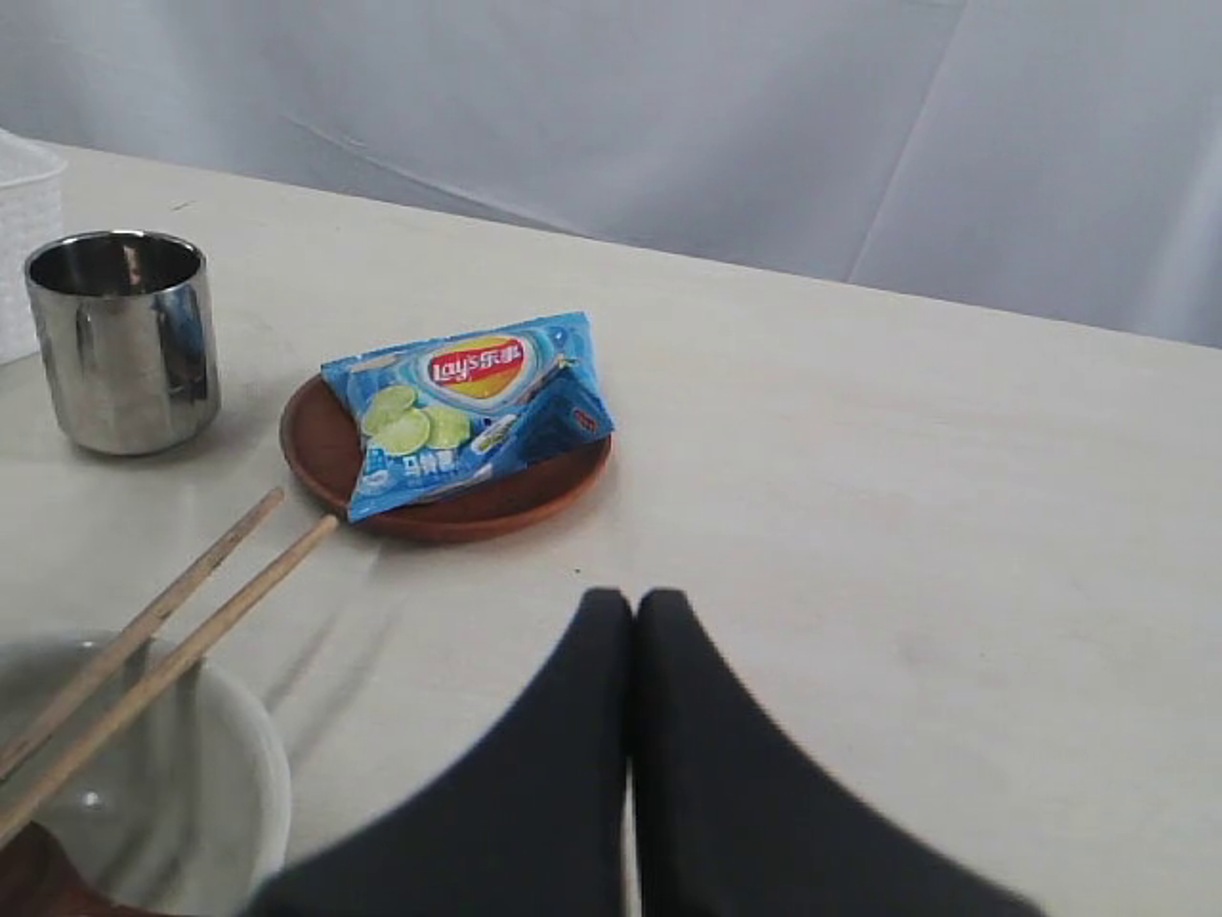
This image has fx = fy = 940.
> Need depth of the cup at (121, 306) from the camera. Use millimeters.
373 mm
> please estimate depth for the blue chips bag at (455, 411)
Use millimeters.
391 mm
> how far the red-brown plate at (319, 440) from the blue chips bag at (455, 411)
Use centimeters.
7.7 cm
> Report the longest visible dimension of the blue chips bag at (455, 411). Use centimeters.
10.4 cm
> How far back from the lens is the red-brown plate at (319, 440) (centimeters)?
42.7 cm
